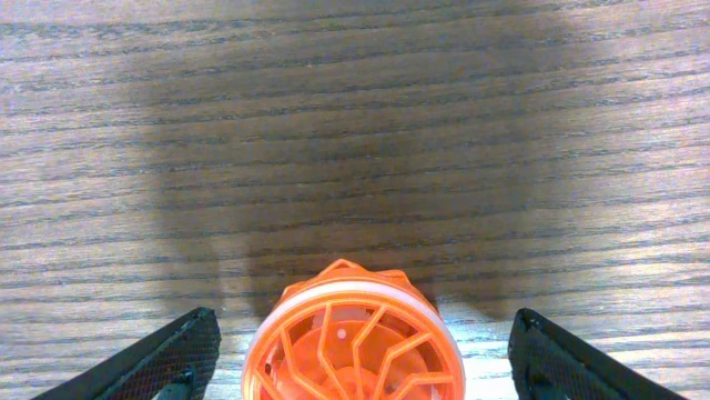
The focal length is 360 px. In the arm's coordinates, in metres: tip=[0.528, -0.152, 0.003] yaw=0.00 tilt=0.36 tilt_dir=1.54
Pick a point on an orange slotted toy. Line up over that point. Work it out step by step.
Orange slotted toy: at (353, 342)
Spot straight below the gripper: (354, 328)
Offset right in the picture ≈ 0.000 m
Offset up in the picture ≈ 0.005 m (measured parallel to the ground, though from here the point appears below the landing spot)
Picture right, in the arm's axes = (cos(yaw), sin(yaw)) = (cos(0.00), sin(0.00)) = (1.000, 0.000)
Picture up, in the arm's axes = (-sin(yaw), cos(yaw)) = (0.000, 1.000)
Move = offset right × picture right + offset up × picture up = 0.000 × (1.000, 0.000) + 0.005 × (0.000, 1.000) = (0.000, 0.005) m
Target = tip + move = (0.528, -0.152) + (0.000, 0.005) = (0.528, -0.147) m
Length of the move = √(0.000² + 0.005²) = 0.005 m
Lined up to begin with (within 0.02 m)? 0.005 < 0.02, so yes
